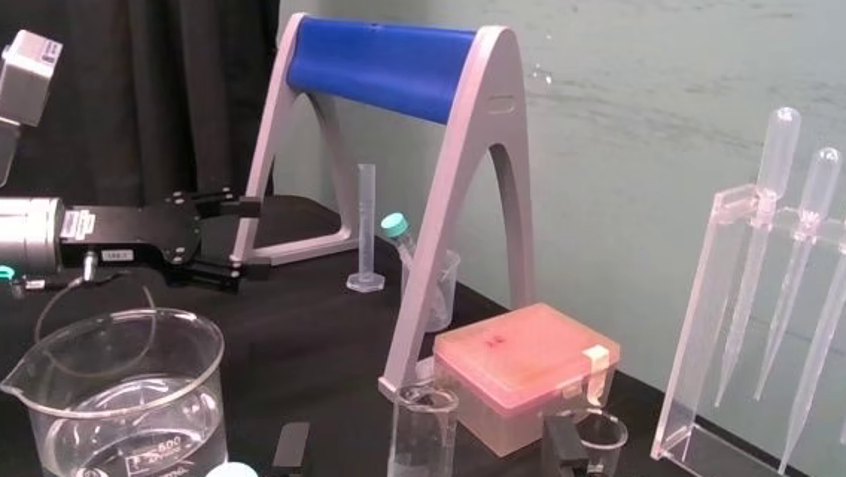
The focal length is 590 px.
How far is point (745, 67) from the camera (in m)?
0.618
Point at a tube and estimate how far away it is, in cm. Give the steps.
Pixel: (420, 470)
Endpoints: (387, 470), (452, 476)
Size in pixels = √((452 - 387)² + (476 - 470)²) = 65 px
Real size ≈ 1.9 cm
Depth = focal length × real size / size in pixels = 590 × 1.9 / 65 = 17.2 cm
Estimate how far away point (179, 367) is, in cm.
32.9
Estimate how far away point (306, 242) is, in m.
0.704
